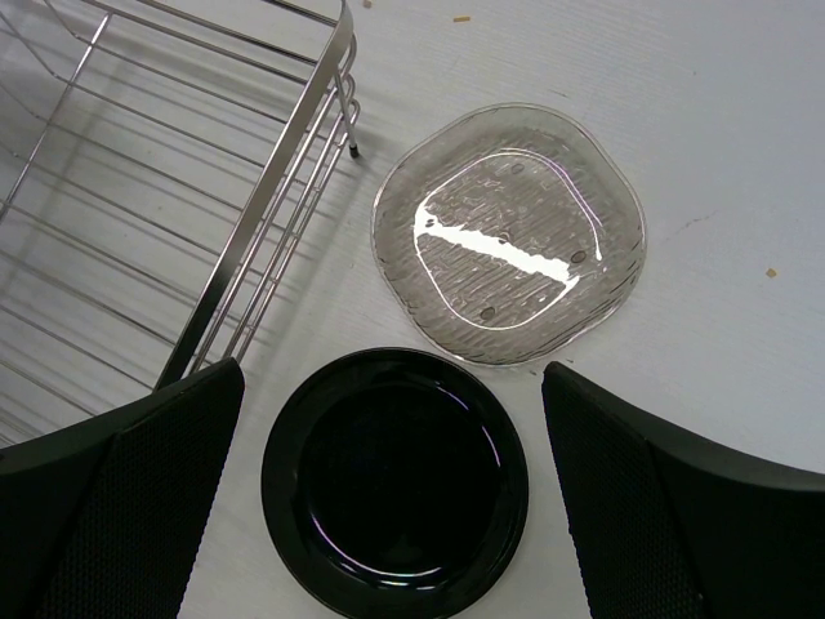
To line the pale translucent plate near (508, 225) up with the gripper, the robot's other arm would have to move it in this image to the left.
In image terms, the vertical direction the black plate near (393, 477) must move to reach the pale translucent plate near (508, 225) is up.
